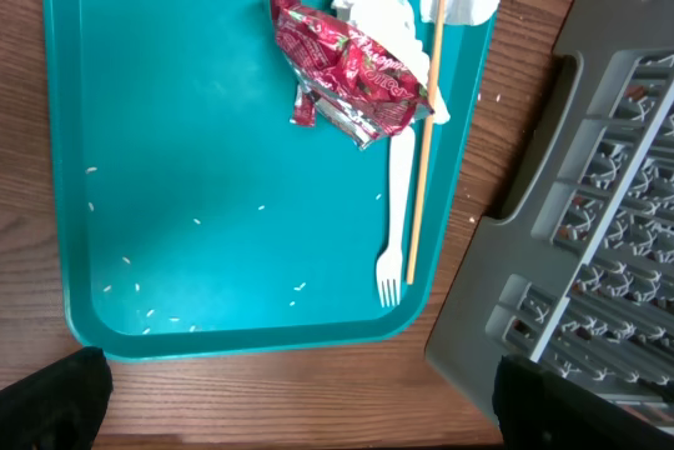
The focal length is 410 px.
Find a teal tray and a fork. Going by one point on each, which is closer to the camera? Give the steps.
Teal tray: pixel (172, 83), depth ≈ 26.6 cm
Fork: pixel (397, 179), depth ≈ 33.5 cm
Comparison: 26.6 < 33.5
Answer: teal tray
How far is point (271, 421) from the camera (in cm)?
39.5
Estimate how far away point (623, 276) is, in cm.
44.0
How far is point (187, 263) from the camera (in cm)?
30.9
